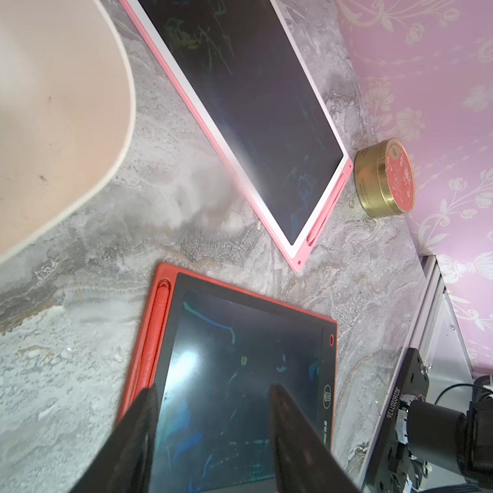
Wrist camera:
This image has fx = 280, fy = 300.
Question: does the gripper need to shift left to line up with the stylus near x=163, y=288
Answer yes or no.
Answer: Yes.

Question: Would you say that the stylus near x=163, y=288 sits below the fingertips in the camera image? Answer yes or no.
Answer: No.

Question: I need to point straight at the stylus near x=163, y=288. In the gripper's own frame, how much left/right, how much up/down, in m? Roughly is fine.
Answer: 0.03 meters left; 0.02 meters down.

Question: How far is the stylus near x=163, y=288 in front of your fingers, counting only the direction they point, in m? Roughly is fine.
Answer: 0.09 meters.

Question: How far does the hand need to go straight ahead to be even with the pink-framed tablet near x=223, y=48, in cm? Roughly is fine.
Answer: 23 centimeters.

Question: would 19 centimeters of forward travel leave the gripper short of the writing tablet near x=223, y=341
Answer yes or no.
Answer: No.

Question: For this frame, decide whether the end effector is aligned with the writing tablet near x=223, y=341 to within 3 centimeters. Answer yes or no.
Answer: No.

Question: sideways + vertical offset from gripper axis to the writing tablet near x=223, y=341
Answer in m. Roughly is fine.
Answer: 0.01 meters right; 0.07 meters down.

